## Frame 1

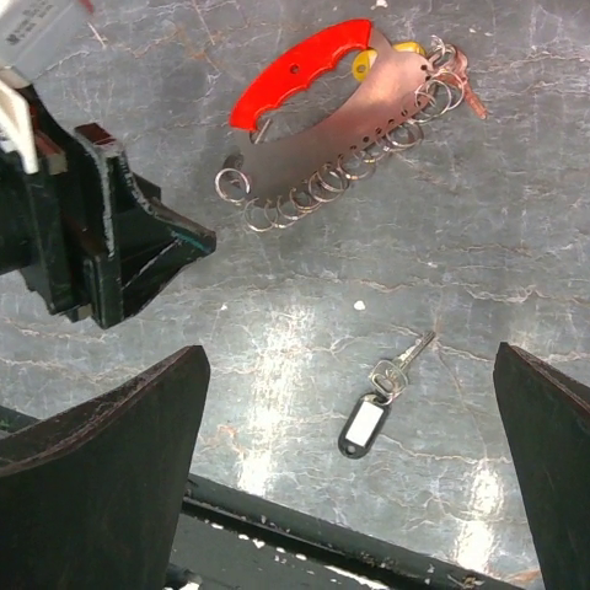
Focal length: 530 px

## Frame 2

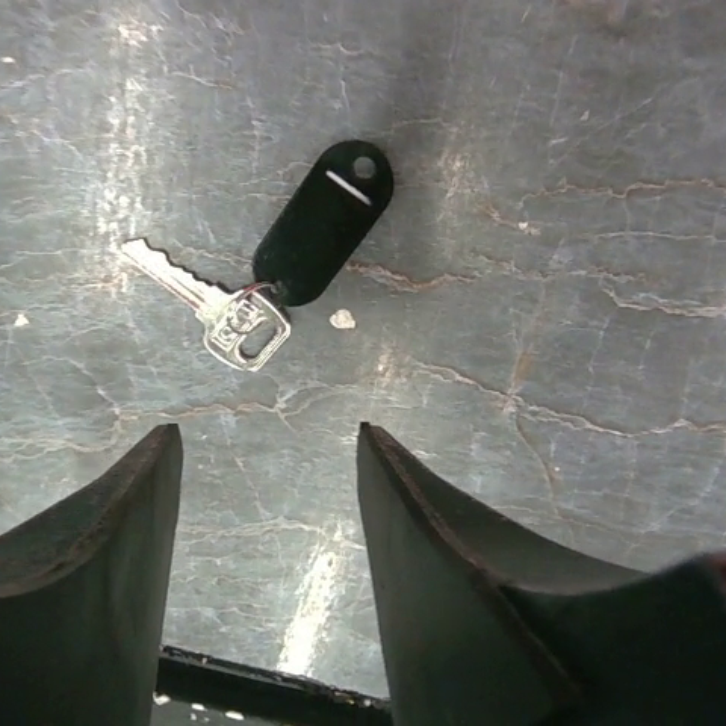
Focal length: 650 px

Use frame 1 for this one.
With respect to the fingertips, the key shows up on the right side of the frame.
